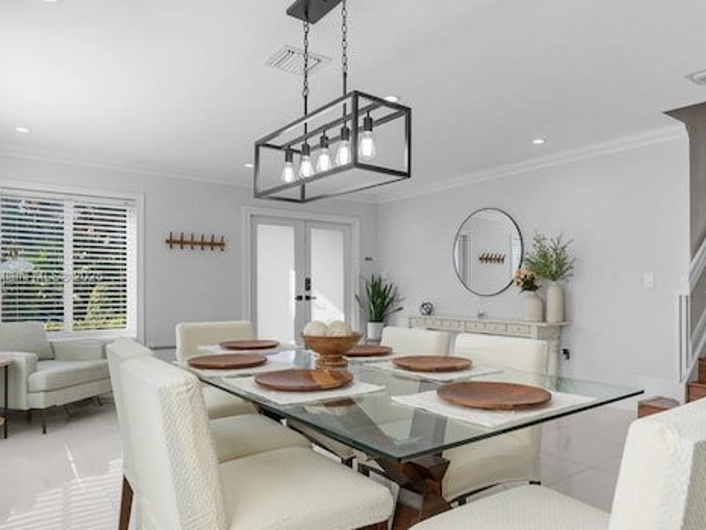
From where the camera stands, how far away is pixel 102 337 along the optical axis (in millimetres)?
5156

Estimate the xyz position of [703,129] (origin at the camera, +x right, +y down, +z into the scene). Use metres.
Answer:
(2.73, -1.05, 4.00)

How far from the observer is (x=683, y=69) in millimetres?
2842

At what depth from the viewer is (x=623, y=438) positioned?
136 inches

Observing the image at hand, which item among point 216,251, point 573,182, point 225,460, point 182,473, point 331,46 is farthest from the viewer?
point 216,251

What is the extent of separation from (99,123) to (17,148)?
1.20m

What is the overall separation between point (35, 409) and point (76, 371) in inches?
19.5

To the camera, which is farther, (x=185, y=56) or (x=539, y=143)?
(x=539, y=143)

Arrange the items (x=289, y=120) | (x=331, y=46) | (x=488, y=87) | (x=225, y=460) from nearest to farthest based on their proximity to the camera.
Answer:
(x=225, y=460)
(x=331, y=46)
(x=488, y=87)
(x=289, y=120)

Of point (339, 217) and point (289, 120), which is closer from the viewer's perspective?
point (289, 120)

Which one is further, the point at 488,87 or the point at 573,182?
the point at 573,182

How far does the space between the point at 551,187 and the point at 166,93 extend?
3.30 metres

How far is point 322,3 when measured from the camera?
7.43ft

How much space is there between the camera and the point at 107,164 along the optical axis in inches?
204

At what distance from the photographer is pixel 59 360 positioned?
4.63 meters

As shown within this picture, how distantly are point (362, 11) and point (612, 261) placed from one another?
3.08 meters

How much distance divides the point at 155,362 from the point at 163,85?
7.51 ft

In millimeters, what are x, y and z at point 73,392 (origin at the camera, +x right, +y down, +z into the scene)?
(-2094, 965, 4177)

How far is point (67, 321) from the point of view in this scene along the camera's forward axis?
16.6ft

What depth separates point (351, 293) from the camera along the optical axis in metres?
6.68

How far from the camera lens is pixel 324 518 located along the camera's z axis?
4.67ft

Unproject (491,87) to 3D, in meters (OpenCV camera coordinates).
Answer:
(0.84, -1.07, 3.21)

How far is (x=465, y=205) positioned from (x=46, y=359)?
164 inches
